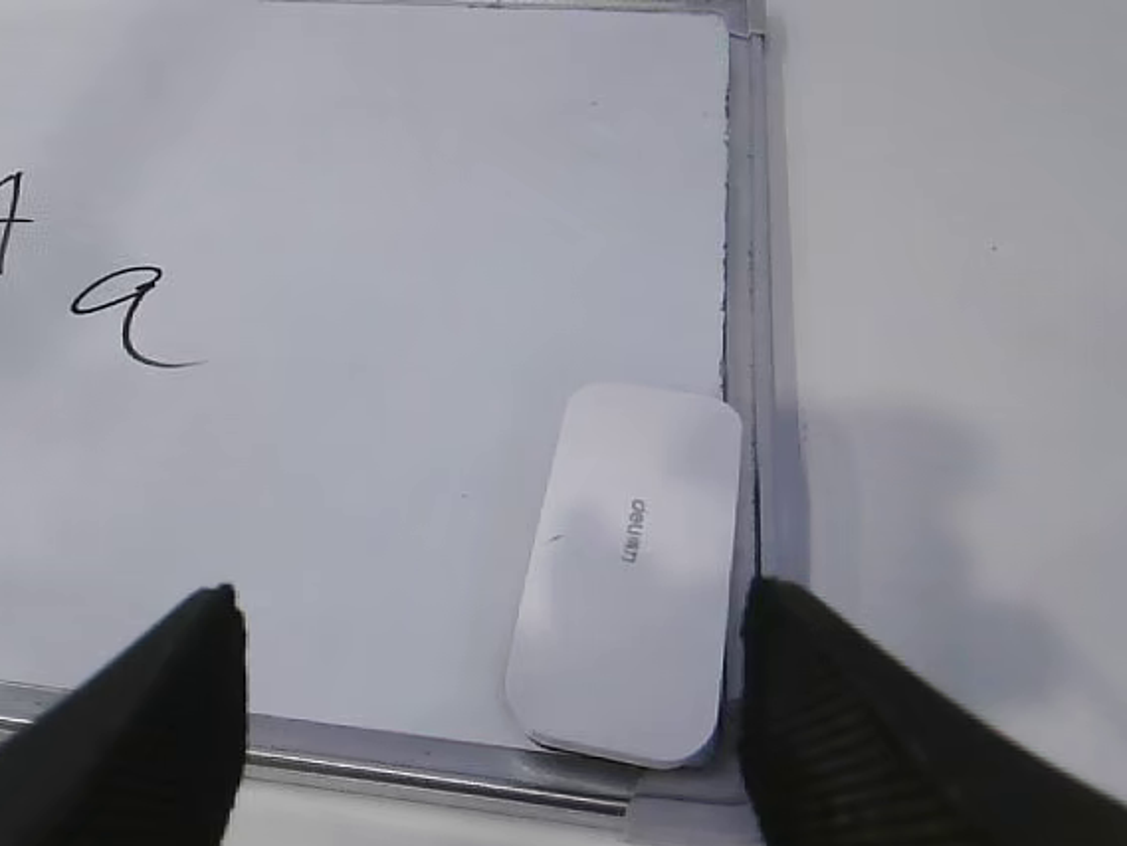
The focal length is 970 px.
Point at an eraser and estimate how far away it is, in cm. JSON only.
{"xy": [632, 571], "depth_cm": 30.5}
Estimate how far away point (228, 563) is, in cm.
34.8
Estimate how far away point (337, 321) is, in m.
0.413
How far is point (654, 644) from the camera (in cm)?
29.2
